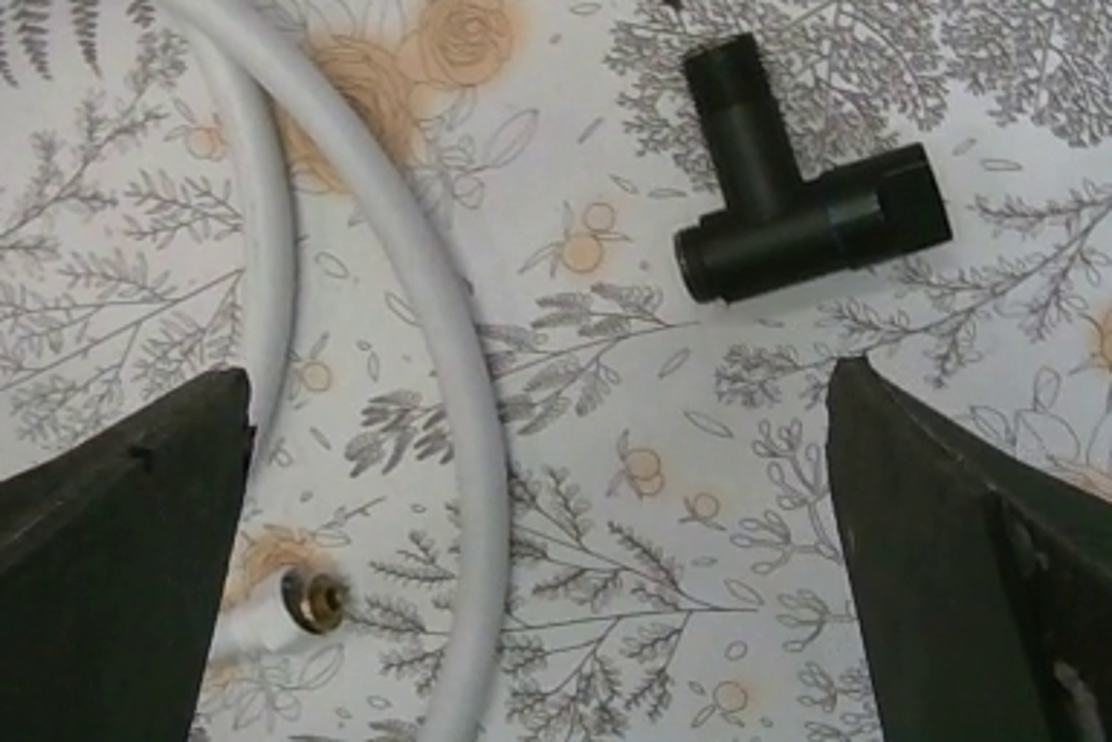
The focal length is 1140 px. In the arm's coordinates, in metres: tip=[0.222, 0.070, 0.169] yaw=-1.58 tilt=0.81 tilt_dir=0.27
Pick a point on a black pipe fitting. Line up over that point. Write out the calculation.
Black pipe fitting: at (783, 233)
Going straight down, the gripper lands at: (700, 275)
Gap right in the image ≈ 0.020 m
Gap up in the image ≈ 0.010 m
Image right, in the arm's axes = (cos(yaw), sin(yaw)) = (cos(-1.58), sin(-1.58)) = (-0.009, -1.000)
Image up, in the arm's axes = (-sin(yaw), cos(yaw)) = (1.000, -0.009)
Move = gap right * image right + gap up * image up = 0.020 * (-0.009, -1.000) + 0.010 * (1.000, -0.009) = (0.010, -0.020) m
New position = tip + move = (0.222, 0.070) + (0.010, -0.020) = (0.232, 0.050) m
Distance to move = sqrt(0.010^2 + (-0.020)^2) = 0.022 m
Lined up before moving (within 0.02 m)? 0.022 >= 0.02, so no
